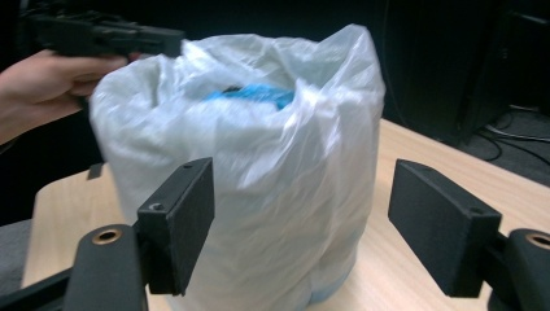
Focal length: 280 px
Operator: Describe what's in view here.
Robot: A wrist or hand-held camera view of a bin-like container lined with a white plastic bag with something blue inside, on a light wood table, with black gripper jaws in front and a hand holding a black device at the left.
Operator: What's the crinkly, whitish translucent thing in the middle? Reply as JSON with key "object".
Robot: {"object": "plastic bag"}
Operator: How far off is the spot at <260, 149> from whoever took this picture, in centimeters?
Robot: 15.7
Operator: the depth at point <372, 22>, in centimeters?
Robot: 141.7
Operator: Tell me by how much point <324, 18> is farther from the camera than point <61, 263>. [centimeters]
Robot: 92.9
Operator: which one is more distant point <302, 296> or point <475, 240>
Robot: point <302, 296>
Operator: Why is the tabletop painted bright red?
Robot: It isn't red, the tabletop is a light wood colour.
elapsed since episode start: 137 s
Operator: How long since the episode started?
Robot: 137 s
